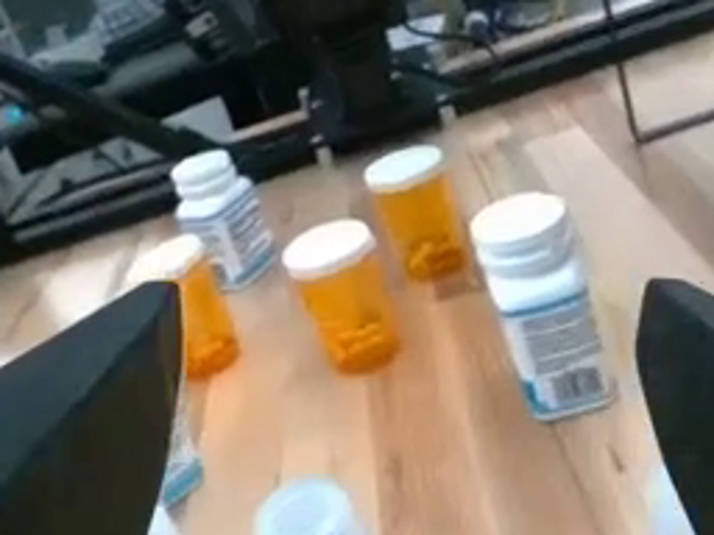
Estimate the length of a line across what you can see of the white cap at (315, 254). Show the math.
Physical span ≈ 4.5 cm
Opposite edges: (286, 270), (368, 228)
Apparent span = √((368 − 286)² + (270 − 228)²) = 92 px
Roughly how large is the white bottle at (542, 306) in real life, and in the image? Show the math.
Physical span ≈ 9.0 cm
Opposite edges: (511, 196), (573, 413)
Apparent span = √((573 − 511)² + (413 − 196)²) = 226 px
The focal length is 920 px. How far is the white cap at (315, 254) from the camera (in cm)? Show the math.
Depth = focal length × physical span ÷ apparent span = 920 × 4.5 ÷ 92 = 45.0 cm
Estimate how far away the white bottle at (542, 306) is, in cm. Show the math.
Depth = focal length × physical span ÷ apparent span = 920 × 9.0 ÷ 226 = 36.6 cm
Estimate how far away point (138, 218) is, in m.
0.80
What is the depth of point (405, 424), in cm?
40.5
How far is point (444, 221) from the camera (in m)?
0.51
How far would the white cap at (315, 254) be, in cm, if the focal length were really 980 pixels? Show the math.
Depth = focal length × physical span ÷ apparent span = 980 × 4.5 ÷ 92 = 47.9 cm
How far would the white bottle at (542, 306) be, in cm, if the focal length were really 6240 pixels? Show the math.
Depth = focal length × physical span ÷ apparent span = 6240 × 9.0 ÷ 226 = 248.5 cm
